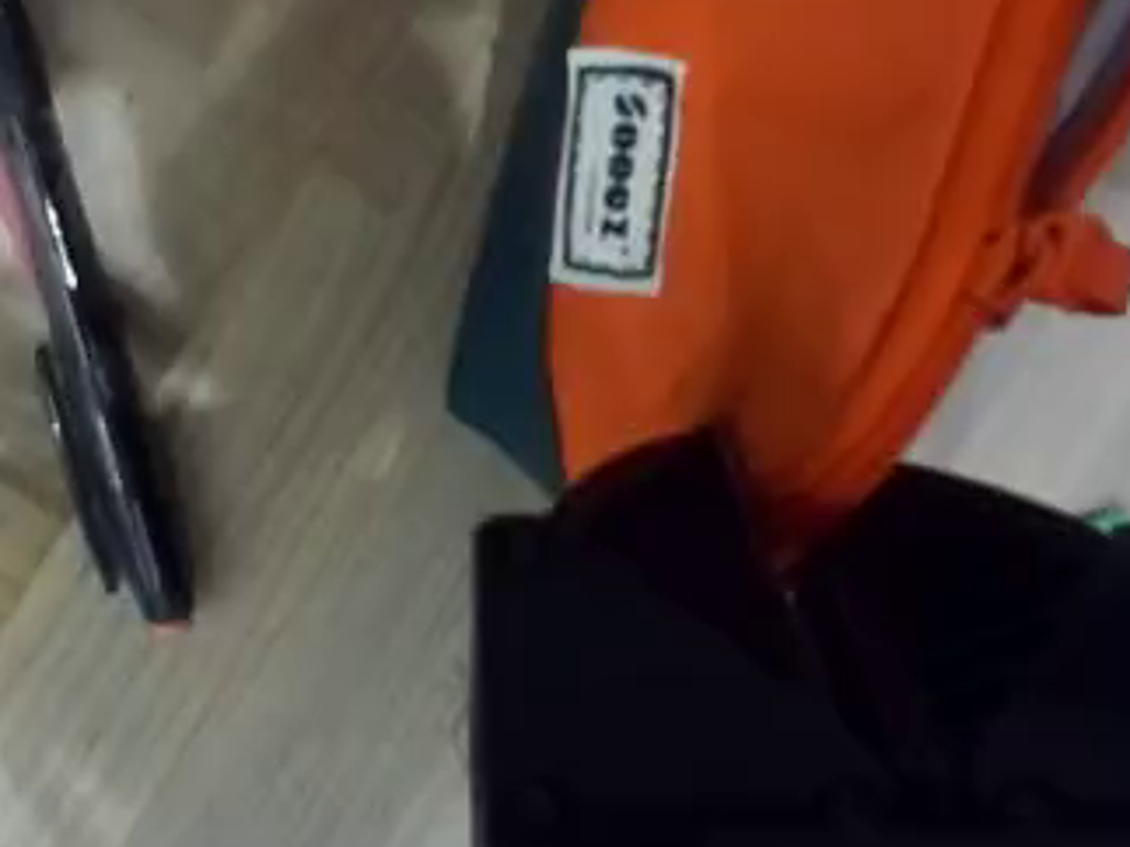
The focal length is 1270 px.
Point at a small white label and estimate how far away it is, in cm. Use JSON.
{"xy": [620, 124], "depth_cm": 18.9}
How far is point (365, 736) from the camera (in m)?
0.261
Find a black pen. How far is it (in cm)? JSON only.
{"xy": [85, 365], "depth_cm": 22.1}
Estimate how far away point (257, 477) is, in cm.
24.4
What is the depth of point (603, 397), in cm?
20.0
